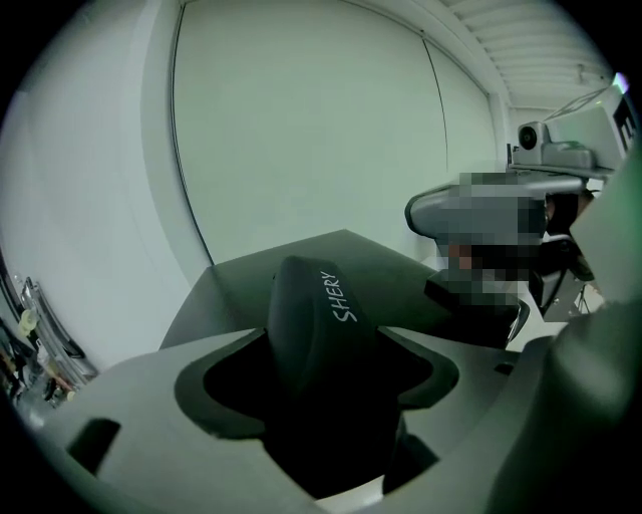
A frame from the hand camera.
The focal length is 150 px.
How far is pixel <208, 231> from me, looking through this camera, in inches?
Its depth is about 22.9 in.

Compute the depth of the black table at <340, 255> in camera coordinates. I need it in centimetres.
Roughly 26.4 cm.

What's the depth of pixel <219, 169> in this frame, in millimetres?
The camera is 505 mm from pixel <219, 169>.

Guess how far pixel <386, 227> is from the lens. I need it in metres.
Its depth is about 0.924 m.

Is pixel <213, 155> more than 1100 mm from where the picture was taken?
No.

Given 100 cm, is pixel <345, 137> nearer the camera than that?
Yes.

